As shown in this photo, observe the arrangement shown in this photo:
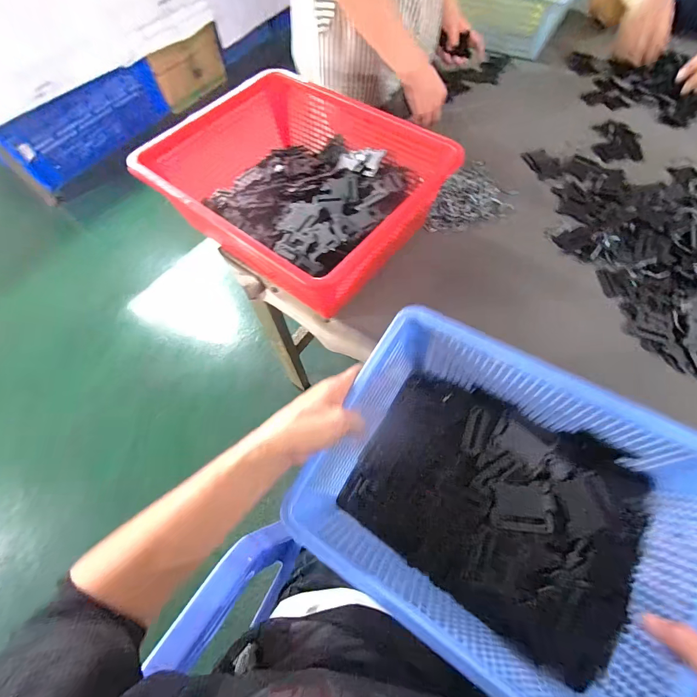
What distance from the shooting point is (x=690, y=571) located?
0.825ft

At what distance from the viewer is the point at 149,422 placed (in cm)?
123.5

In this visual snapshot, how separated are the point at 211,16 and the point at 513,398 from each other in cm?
267.6

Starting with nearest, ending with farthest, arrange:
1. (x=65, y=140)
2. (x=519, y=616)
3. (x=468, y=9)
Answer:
(x=519, y=616) → (x=468, y=9) → (x=65, y=140)

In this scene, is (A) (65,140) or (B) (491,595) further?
(A) (65,140)

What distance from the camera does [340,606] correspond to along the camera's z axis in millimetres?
394

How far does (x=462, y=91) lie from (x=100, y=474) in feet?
5.04

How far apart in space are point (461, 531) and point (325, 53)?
782 millimetres

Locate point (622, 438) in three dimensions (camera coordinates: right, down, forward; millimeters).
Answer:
(247, 81, 305)

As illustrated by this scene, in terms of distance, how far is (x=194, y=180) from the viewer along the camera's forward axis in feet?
1.98

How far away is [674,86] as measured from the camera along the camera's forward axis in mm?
690

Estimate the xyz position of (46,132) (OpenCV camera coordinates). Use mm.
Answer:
(-1557, -1113, 1747)

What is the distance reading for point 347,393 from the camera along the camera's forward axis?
320mm

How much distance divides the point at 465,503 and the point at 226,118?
0.69 meters

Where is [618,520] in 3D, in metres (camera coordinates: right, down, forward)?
(0.238, 0.151, 0.298)

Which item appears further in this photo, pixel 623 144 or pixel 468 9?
pixel 468 9

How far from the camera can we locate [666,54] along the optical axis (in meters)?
0.70

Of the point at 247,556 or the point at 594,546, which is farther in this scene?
the point at 247,556

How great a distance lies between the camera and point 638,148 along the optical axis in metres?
0.65

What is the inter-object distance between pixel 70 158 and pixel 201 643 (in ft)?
8.00

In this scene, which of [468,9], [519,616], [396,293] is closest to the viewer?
[519,616]

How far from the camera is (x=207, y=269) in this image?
60.49 inches

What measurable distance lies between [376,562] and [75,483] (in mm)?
1262
